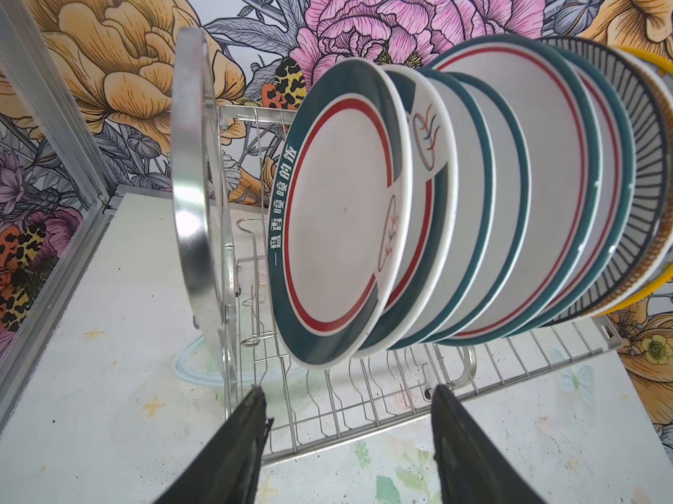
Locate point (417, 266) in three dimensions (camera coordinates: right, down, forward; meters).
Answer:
(0.038, 0.006, 0.132)

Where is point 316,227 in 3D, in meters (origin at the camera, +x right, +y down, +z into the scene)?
(-0.015, -0.017, 0.210)

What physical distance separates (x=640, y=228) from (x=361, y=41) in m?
0.36

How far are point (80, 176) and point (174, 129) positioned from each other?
56.1 centimetres

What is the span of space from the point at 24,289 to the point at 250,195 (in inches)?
14.48

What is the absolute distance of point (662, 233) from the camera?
0.14 m

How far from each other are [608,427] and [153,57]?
99.5cm

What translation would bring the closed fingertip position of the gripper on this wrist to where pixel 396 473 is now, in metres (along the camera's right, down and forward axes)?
(0.088, 0.263, 0.338)

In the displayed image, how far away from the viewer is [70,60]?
1.311 ft

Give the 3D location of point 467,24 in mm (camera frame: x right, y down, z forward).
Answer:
(171, -277, 352)

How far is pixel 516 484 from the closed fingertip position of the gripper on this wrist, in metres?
0.05

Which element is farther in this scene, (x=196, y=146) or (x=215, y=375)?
(x=215, y=375)

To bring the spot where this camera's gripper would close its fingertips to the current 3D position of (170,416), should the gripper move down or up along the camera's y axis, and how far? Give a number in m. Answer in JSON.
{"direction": "down", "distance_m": 0.162}

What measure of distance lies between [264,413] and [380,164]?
11.6 cm

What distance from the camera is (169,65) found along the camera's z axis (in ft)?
1.32

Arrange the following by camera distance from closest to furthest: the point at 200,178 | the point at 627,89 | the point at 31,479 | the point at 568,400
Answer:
1. the point at 200,178
2. the point at 627,89
3. the point at 31,479
4. the point at 568,400

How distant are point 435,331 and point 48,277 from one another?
631 millimetres

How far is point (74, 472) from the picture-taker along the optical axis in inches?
14.23

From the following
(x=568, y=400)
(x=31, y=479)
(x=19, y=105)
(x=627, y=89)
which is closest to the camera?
(x=627, y=89)

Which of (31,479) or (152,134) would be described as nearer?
(31,479)

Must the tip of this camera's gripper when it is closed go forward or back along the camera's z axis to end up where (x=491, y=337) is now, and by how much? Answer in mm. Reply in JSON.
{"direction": "forward", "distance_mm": 69}

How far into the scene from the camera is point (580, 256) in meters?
0.14

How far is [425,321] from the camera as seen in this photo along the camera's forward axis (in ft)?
0.49

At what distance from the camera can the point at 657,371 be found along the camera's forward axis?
633 millimetres

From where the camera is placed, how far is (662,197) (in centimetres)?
13.3

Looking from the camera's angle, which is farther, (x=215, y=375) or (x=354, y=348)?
(x=215, y=375)

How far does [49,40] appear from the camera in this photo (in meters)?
0.38
